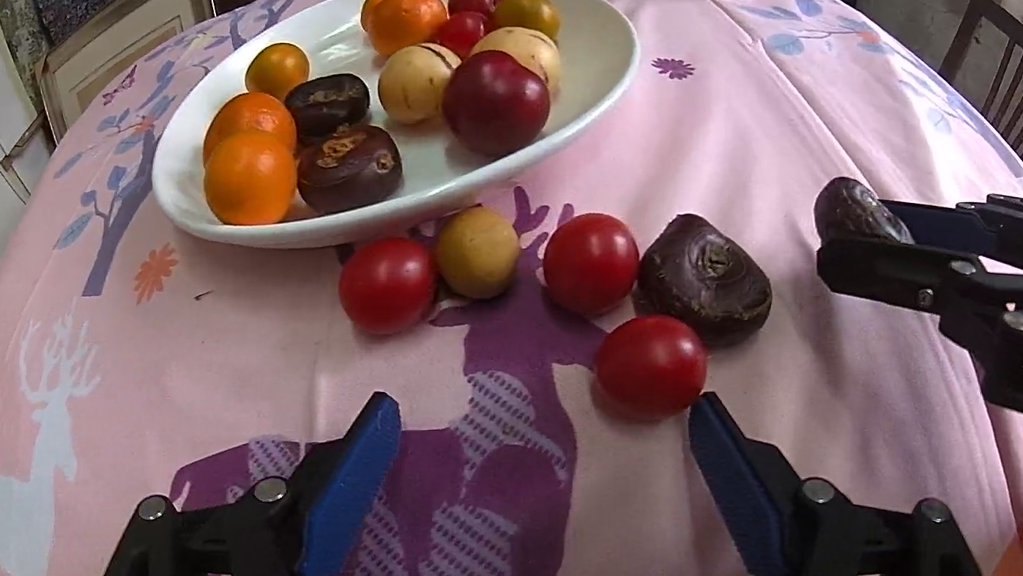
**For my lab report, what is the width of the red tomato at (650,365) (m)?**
0.031 m.

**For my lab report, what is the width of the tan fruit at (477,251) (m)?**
0.028 m.

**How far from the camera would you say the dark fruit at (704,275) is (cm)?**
12.9 cm.

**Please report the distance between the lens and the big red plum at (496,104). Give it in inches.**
5.9 in.

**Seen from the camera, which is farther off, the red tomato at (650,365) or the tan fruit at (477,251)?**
The tan fruit.

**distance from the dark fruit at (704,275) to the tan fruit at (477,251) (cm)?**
6.8 cm.

